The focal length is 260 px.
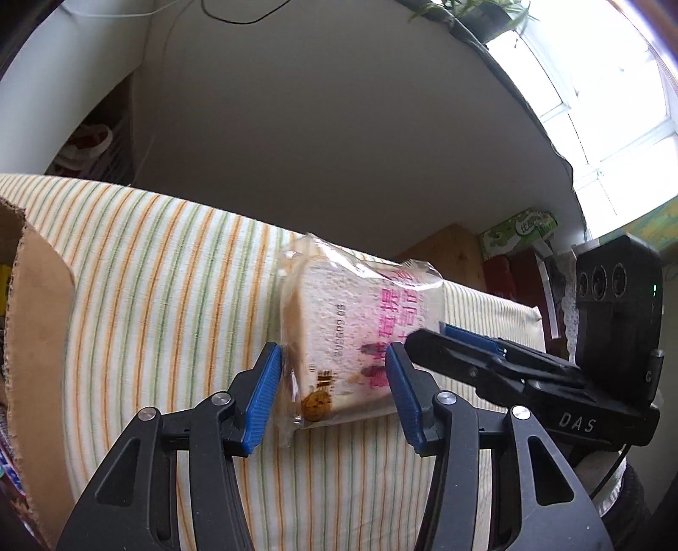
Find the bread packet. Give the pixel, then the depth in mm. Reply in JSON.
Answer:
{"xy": [359, 339], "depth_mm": 116}

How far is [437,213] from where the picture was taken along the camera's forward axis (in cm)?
72.7

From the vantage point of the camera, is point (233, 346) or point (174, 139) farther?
point (174, 139)

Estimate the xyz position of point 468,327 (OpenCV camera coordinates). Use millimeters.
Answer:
(136, 47, 235)

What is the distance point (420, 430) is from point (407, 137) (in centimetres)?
55.3

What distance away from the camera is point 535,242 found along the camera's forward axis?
25.61 inches

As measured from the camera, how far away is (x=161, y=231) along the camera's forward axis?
121 mm

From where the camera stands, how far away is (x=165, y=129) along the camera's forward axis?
41.7 cm

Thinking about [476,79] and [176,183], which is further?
[176,183]

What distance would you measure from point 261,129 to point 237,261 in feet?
1.466

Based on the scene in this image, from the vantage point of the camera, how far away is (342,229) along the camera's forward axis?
824 millimetres

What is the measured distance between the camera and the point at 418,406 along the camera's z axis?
7.0cm

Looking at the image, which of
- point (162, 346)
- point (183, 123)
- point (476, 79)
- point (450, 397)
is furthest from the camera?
point (183, 123)

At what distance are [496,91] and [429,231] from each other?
538mm

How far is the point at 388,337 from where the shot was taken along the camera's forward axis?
0.411 feet

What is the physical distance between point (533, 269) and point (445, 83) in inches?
25.18

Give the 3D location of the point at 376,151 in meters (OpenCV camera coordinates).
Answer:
(0.095, -0.285, 0.520)

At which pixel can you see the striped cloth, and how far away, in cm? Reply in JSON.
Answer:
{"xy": [168, 272], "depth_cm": 11.8}

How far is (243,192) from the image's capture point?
646 mm
